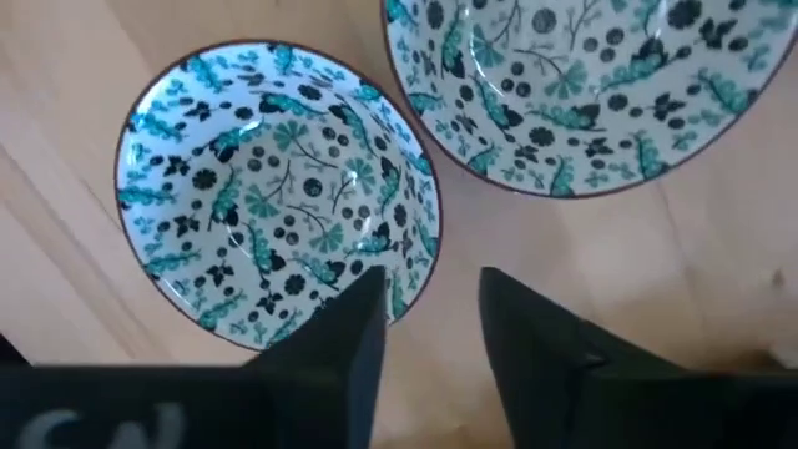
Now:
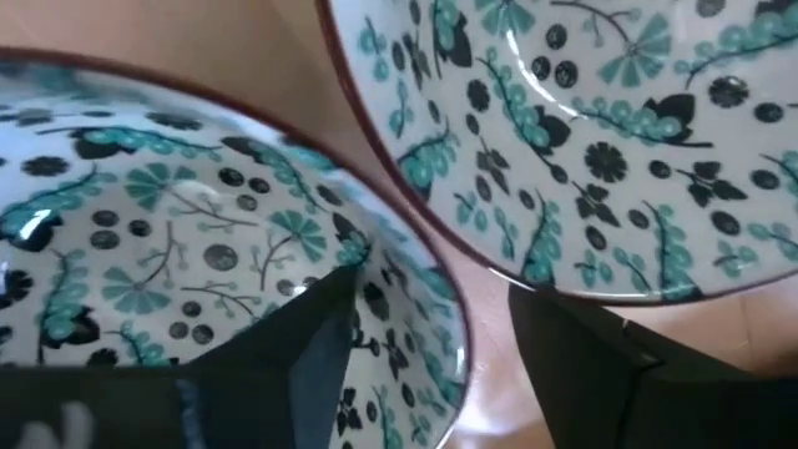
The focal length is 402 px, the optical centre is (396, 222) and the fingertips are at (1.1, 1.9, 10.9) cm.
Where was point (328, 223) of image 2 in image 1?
[378, 166]
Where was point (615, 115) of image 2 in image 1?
[552, 113]
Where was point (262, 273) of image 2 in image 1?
[334, 201]
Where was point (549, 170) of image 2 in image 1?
[504, 135]
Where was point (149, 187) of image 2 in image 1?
[284, 136]
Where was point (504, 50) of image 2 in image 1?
[485, 73]
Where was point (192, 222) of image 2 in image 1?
[301, 162]
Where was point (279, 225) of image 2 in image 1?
[350, 168]
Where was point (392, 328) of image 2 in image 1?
[406, 228]
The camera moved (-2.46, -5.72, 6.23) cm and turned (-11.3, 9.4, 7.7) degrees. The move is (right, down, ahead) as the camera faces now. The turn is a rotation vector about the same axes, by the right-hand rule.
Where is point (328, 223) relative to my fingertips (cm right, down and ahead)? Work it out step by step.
In image 1: (378, 166)
Lens distortion: small
Corrected for the turn = (378, 166) rotated by (11.3, -9.4, -7.7) degrees = (295, 87)
Disparity in y = 87 - 223 = -136 px
Pixels from centre = 87 - 222 = -135 px
Depth = (focal length × move down - pixels from centre × move ahead) / disparity = (402 × (-5.72) - (-135) × 6.23) / (-136) = (-2299.44 - (-841.05)) / (-136) = -1458.39 / (-136) = 10.7 cm
Right of the camera = (x - centre x) × depth / focal length = (328 - 396) × 10.7 / 402 = -1.8 cm
Down from the camera = (y - centre y) × depth / focal length = (223 - 222) × 10.7 / 402 = 0.0 cm
From the fingertips = (right, down, depth) - fingertips = (-1.8, 0.0, 10.7) - (1.1, 1.9, 10.9) = (-2.9, -1.9, -0.2) cm
Would closing now pinch that exact spot? maybe
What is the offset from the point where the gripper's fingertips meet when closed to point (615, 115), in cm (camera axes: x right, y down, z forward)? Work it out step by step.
In image 1: (552, 113)
Lens distortion: small
Corrected for the turn = (552, 113) rotated by (11.3, -9.4, -7.7) degrees = (468, 13)
Disparity in x = 468 - 615 = -147 px
Pixels from centre = 468 - 396 = 72 px
Depth = (focal length × move right - pixels from centre × move ahead) / disparity = (402 × (-2.46) - 72 × 6.23) / (-147) = (-988.92 - 448.56) / (-147) = -1437.48 / (-147) = 9.8 cm
Right of the camera = (x - centre x) × depth / focal length = (615 - 396) × 9.8 / 402 = 5.3 cm
Down from the camera = (y - centre y) × depth / focal length = (115 - 222) × 9.8 / 402 = -2.6 cm
From the fingertips = (right, down, depth) - fingertips = (5.3, -2.6, 9.8) - (1.1, 1.9, 10.9) = (4.2, -4.5, -1.1) cm
Would closing now pinch that exact spot? no
